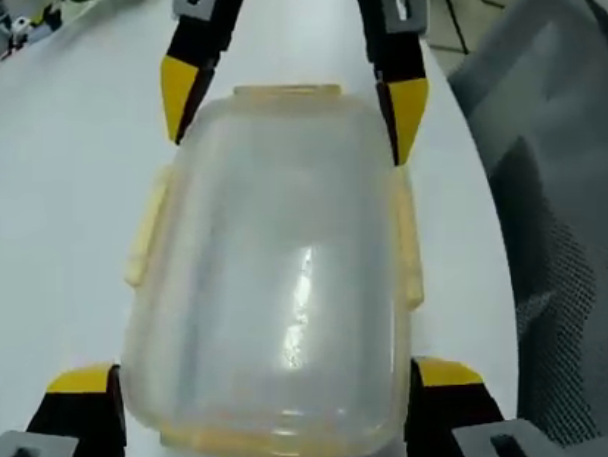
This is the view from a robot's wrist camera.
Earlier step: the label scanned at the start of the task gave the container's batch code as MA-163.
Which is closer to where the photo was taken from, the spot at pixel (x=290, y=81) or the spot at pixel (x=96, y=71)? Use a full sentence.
The nearer to the camera, of the spot at pixel (x=290, y=81) and the spot at pixel (x=96, y=71), is the spot at pixel (x=290, y=81).
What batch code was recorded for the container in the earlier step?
MA-163
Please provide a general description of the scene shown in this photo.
A translucent, rounded rectangular container with pale yellow clips along its sides rests on a white surface. Black and yellow gripper fingers are positioned around it at the top and bottom of the view. Grey mesh fabric is visible to the right, and some small items appear in the upper left corner.
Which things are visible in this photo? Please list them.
Container, white table, gripper fingers, grey mesh fabric
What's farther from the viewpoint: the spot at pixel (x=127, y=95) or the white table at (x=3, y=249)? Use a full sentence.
Between the white table at (x=3, y=249) and the spot at pixel (x=127, y=95), the one that lies farther from the camera is the spot at pixel (x=127, y=95).
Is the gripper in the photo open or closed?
Open, around the container
